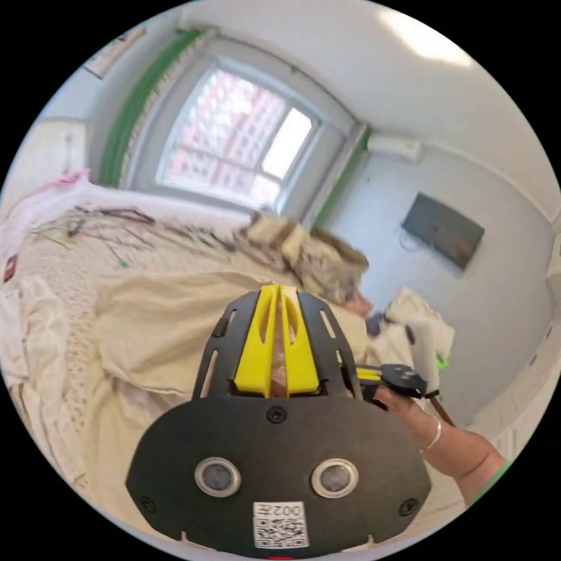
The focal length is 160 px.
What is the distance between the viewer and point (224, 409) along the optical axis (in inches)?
1.80

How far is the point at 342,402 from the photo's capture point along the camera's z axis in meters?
0.048

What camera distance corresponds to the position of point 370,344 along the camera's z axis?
0.531m

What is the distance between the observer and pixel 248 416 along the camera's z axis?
0.146 ft

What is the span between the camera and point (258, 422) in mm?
43

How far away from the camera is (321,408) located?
0.154 ft

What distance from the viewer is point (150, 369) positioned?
0.248 metres

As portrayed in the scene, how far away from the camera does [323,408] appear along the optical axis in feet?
0.153
